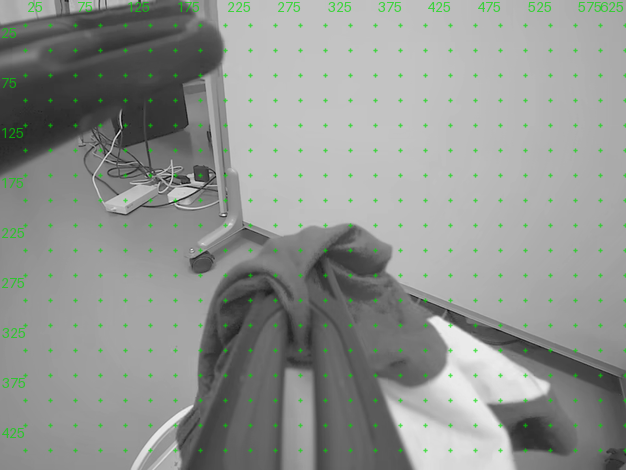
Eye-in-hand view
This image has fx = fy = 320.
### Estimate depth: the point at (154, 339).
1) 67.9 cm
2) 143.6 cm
1)

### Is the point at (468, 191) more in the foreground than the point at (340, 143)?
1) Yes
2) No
1)

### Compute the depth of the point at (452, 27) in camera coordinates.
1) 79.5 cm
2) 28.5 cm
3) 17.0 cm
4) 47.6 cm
4)

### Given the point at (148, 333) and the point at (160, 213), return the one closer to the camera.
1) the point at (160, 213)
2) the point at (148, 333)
2)

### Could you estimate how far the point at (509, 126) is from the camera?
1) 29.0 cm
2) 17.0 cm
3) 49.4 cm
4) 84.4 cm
3)

